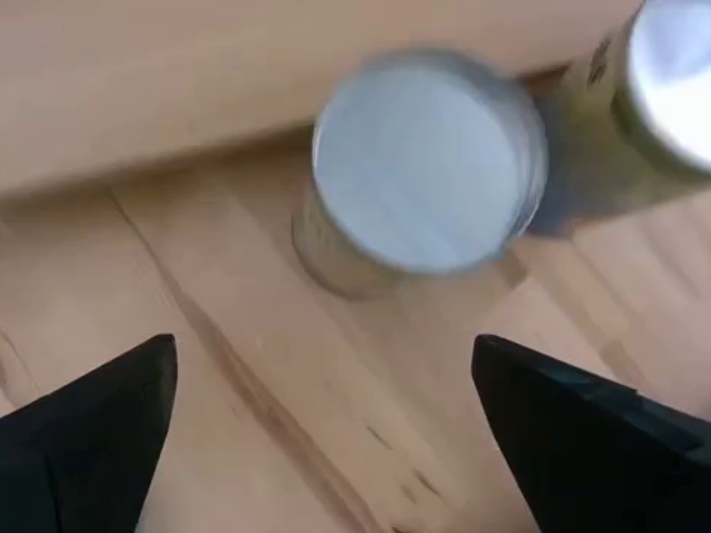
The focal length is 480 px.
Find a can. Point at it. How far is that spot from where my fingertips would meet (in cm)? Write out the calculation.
Where the fingertips would meet: pixel (333, 352), depth ≈ 10.9 cm
Can: pixel (430, 147), depth ≈ 13.7 cm
Forward = object depth - fingertip depth = 13.7 - 10.9 = 2.8 cm
Right of the fingertips ≈ 3.1 cm
Down from the fingertips ≈ -5.4 cm
Distance = √(forward² + right² + down²) = √(2.8² + 3.1² + (-5.4)²) = 6.8 cm
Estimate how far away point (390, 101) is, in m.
0.140
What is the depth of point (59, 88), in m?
0.190
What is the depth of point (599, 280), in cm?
23.3
